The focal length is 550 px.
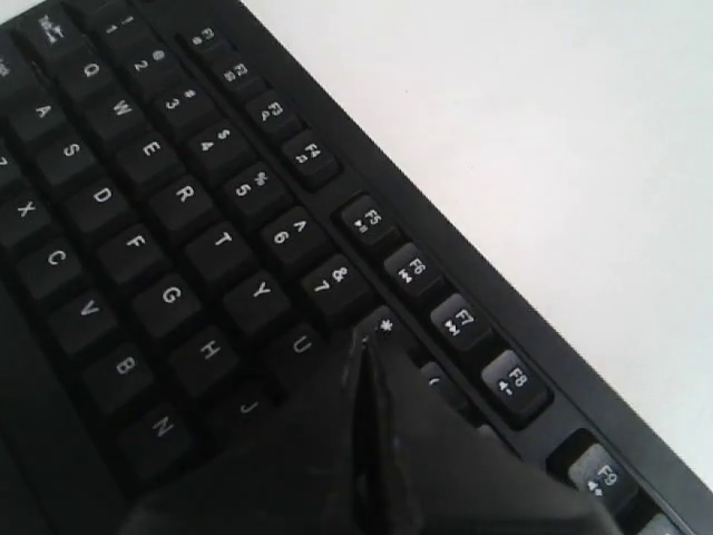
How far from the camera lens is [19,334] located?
0.142 metres

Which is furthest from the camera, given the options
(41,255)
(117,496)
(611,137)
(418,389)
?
(611,137)

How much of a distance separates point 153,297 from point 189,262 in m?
0.013

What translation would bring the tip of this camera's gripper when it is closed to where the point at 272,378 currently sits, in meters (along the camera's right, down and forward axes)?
(-0.022, -0.001, 0.017)

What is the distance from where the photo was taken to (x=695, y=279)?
174mm

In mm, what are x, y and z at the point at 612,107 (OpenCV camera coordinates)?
(92, -50, 199)

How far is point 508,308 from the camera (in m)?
0.145

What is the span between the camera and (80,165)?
161mm

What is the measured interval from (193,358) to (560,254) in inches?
4.56

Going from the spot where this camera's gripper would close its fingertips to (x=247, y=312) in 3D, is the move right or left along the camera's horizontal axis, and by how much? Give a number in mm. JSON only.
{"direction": "left", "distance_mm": 30}

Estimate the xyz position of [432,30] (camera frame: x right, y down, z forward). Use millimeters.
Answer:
(30, -83, 212)

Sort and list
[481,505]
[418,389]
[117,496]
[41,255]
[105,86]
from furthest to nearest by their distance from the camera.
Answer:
[105,86]
[41,255]
[117,496]
[418,389]
[481,505]

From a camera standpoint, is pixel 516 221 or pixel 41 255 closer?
pixel 41 255

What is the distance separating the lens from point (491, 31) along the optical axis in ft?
0.697

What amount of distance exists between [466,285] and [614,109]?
3.98 inches

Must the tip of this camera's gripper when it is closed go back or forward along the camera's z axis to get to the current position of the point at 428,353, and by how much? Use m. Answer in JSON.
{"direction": "forward", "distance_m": 0.020}

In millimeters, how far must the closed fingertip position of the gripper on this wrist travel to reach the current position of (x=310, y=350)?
25

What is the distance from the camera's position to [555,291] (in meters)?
0.171

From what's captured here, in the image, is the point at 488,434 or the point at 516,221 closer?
the point at 488,434

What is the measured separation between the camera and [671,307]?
0.170 m

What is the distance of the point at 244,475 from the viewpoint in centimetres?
6.1

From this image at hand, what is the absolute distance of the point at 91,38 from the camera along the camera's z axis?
0.600 ft

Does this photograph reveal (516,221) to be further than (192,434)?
Yes

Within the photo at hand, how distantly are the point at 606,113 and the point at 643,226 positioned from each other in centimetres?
4.5

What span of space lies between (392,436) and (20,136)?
0.151m

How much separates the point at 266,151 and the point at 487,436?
0.100 meters

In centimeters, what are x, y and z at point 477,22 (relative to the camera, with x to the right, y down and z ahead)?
(4.7, -8.6, 21.4)
